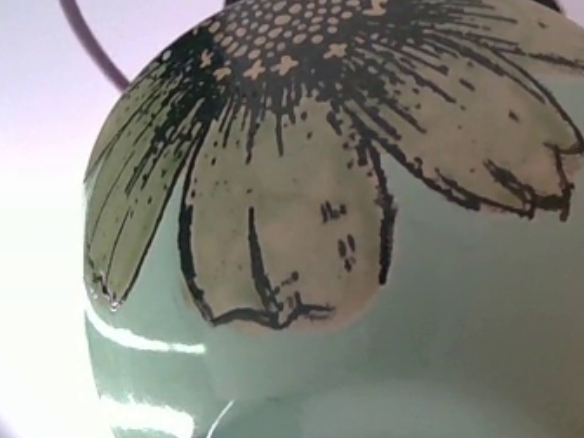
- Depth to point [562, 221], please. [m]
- 0.084 metres
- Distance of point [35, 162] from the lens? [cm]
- 93.4 centimetres
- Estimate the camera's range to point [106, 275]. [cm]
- 10.0 centimetres
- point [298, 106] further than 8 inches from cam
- no
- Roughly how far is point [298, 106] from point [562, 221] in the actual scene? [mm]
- 37 millimetres
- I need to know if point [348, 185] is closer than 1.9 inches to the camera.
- no
